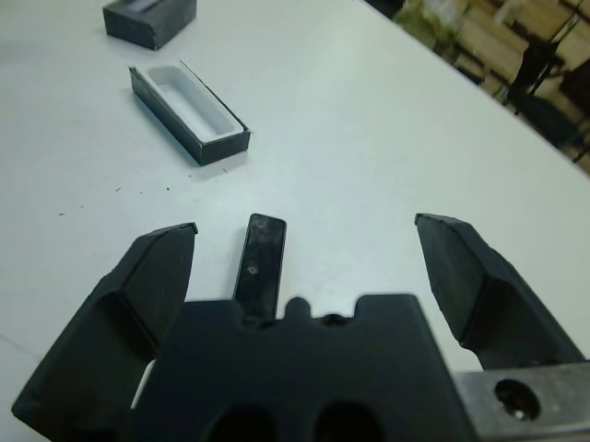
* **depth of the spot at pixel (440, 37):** 77.2 inches
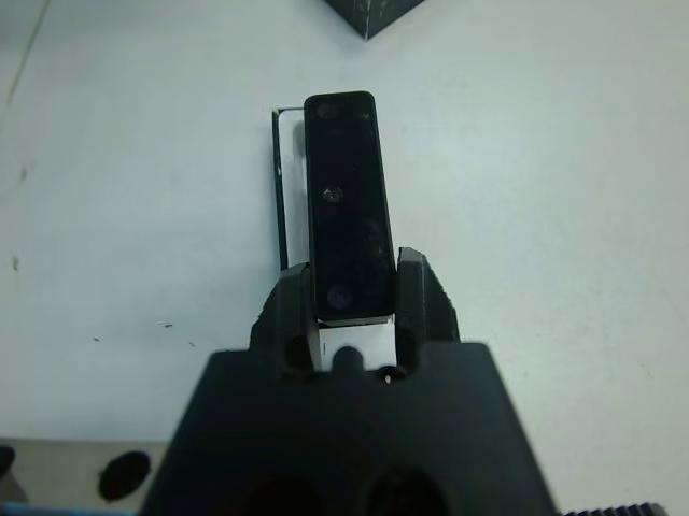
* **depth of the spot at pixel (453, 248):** 6.7 inches
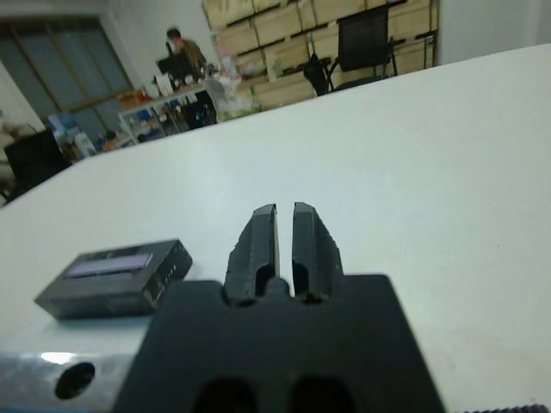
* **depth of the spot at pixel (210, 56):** 153.7 inches
